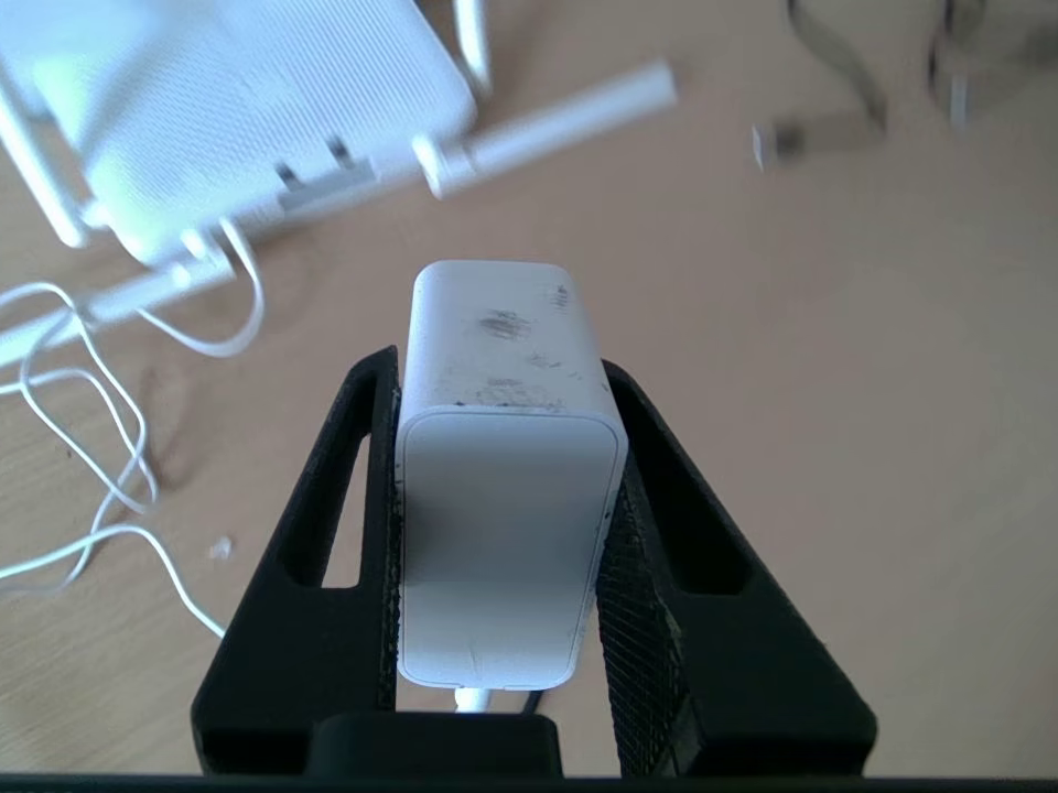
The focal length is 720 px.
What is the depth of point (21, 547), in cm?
34.2
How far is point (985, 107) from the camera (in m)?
0.49
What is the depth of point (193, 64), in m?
0.39
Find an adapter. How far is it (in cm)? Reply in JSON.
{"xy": [506, 484], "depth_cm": 9.7}
